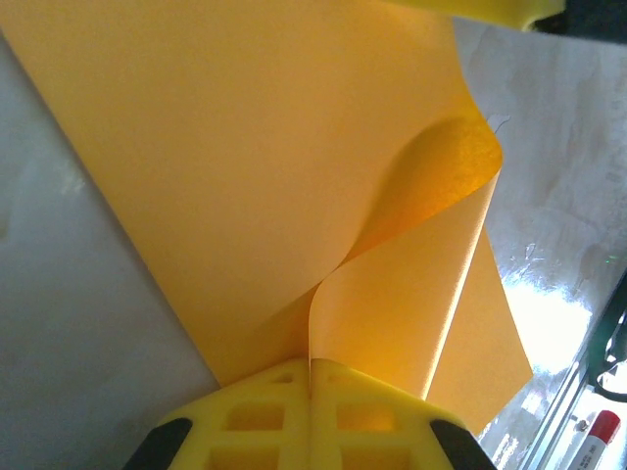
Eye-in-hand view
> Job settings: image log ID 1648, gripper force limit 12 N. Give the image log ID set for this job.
1648
> Checking: how far is the marker at pixel column 602, row 429 from my camera right now? Tell me briefly.
The depth is 33.4 cm.
> Tell me the distance from the viewpoint to the surface at column 97, row 274. Tell me briefly.
Estimated at 6.1 cm.
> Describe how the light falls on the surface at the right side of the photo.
A bright, overexposed glare reflects off the shiny surface there.
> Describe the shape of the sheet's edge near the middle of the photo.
It bends into a smooth, curling S-like fold.
> Estimate the camera's range to the surface at column 352, row 156. Tell me briefly.
Maybe 9.1 cm.
> How far apart are the marker at pixel column 602, row 429 and the surface at column 282, row 21 in real space, point to point? Tell me briefly.
My estimate is 42.5 cm.
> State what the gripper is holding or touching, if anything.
A folded orange-yellow sheet
